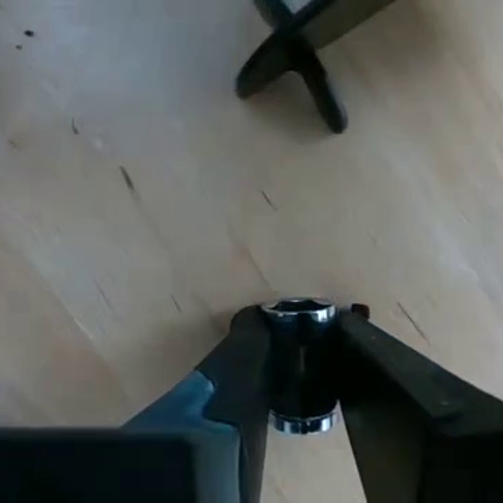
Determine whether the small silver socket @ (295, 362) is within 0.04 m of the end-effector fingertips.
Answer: yes
